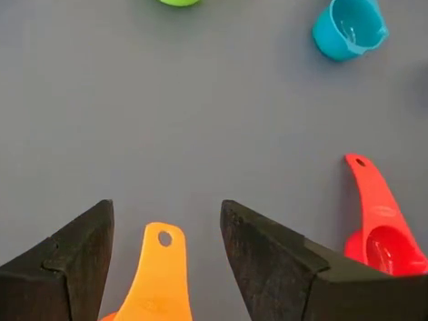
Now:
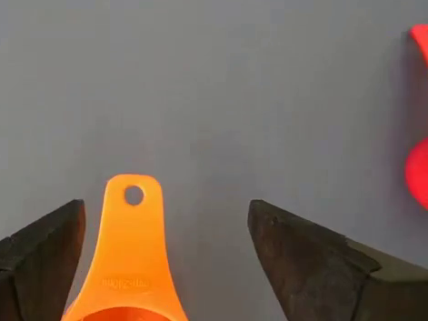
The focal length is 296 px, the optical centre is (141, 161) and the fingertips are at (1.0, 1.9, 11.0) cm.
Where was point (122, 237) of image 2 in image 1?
[155, 270]
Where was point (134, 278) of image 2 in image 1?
[162, 301]
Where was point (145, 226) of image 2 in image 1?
[172, 263]
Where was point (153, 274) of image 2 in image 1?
[176, 299]
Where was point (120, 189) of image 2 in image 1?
[155, 232]
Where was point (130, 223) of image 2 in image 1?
[162, 259]
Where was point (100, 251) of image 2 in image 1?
[138, 279]
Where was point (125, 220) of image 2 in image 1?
[159, 257]
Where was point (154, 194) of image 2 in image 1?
[179, 239]
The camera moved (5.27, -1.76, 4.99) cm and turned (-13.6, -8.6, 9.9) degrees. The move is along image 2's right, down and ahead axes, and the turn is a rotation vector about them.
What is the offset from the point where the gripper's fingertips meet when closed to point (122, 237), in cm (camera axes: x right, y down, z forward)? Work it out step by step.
In image 1: (155, 270)
Lens distortion: small
Corrected for the turn = (155, 270) rotated by (13.6, 8.6, -9.9) degrees = (210, 189)
Shift in x = 210 - 122 = 88 px
Pixels from centre = 210 - 141 = 69 px
Depth = (focal length * move right - pixels from centre * move ahead) / shift = (296 * 5.27 - 69 * 4.99) / 88 = (1559.92 - 344.31) / 88 = 1215.61 / 88 = 13.8 cm
Right of the camera = (x - centre x) * depth / focal length = (122 - 141) * 13.8 / 296 = -0.9 cm
Down from the camera = (y - centre y) * depth / focal length = (237 - 161) * 13.8 / 296 = 3.5 cm
From the fingertips = (right, down, depth) - fingertips = (-0.9, 3.5, 13.8) - (1.0, 1.9, 11.0) = (-1.9, 1.6, 2.8) cm
Would the fingertips close on that exact spot? no
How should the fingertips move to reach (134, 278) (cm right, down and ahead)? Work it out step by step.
In image 1: (162, 301)
Lens distortion: small
Corrected for the turn = (162, 301) rotated by (13.6, 8.6, -9.9) degrees = (221, 216)
Shift in x = 221 - 134 = 87 px
Pixels from centre = 221 - 141 = 80 px
Depth = (focal length * move right - pixels from centre * move ahead) / shift = (296 * 5.27 - 80 * 4.99) / 87 = (1559.92 - 399.2) / 87 = 1160.72 / 87 = 13.3 cm
Right of the camera = (x - centre x) * depth / focal length = (134 - 141) * 13.3 / 296 = -0.3 cm
Down from the camera = (y - centre y) * depth / focal length = (278 - 161) * 13.3 / 296 = 5.3 cm
From the fingertips = (right, down, depth) - fingertips = (-0.3, 5.3, 13.3) - (1.0, 1.9, 11.0) = (-1.3, 3.4, 2.3) cm
Would the fingertips close on that exact spot? no
